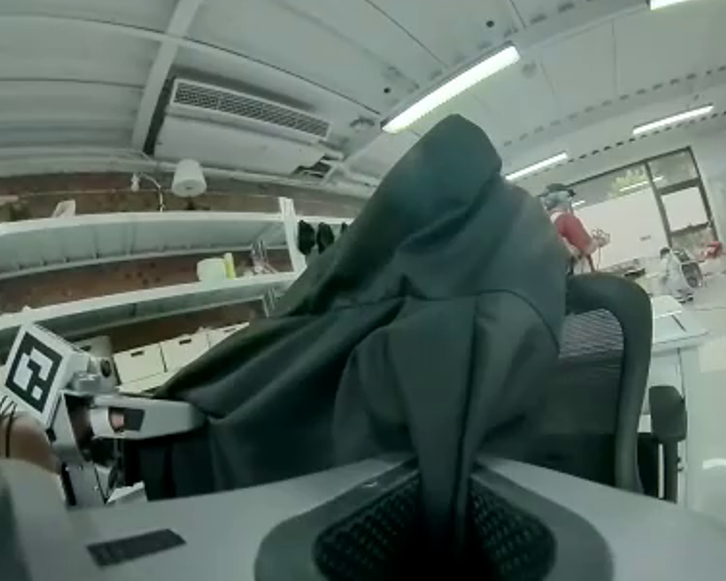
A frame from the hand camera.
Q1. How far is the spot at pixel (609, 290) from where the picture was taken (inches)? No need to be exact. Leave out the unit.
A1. 10

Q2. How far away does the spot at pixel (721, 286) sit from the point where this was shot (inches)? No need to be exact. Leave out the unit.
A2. 90

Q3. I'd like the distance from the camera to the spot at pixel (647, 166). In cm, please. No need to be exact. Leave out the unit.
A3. 339

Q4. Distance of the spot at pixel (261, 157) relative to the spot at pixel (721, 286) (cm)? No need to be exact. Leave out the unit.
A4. 629

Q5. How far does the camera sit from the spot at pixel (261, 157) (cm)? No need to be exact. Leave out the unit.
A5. 261

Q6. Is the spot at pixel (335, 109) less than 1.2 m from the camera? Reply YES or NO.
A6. NO

